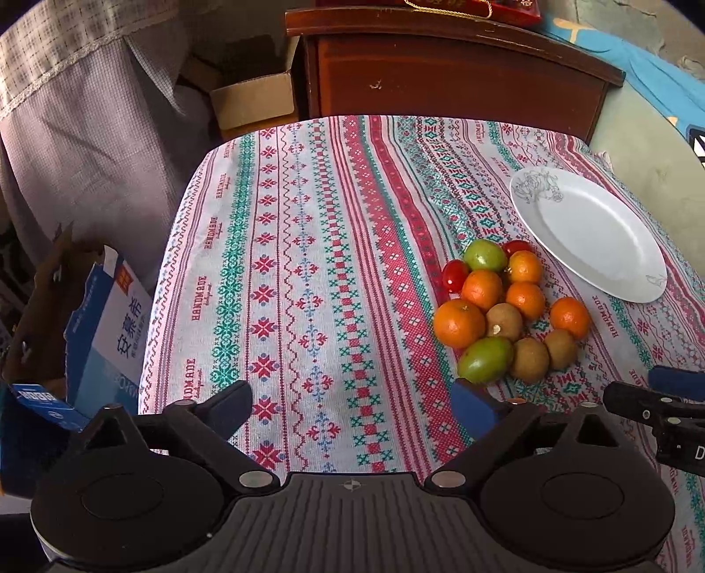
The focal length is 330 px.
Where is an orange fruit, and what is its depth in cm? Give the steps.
Location: (458, 321)
Endpoints: (443, 303), (472, 343)
Size in pixels = sqrt((472 - 443)**2 + (343 - 303)**2) = 49 px
Real size ~ 3.0 cm
Depth = focal length * real size / size in pixels = 330 * 3.0 / 49 = 20.2 cm
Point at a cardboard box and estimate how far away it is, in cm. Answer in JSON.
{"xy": [74, 357], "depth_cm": 26.3}
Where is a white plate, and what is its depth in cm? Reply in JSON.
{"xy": [586, 227], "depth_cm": 27.8}
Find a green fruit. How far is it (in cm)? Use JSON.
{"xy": [485, 359], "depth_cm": 17.3}
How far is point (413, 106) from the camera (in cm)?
34.4
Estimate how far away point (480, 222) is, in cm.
27.2
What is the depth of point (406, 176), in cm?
31.2
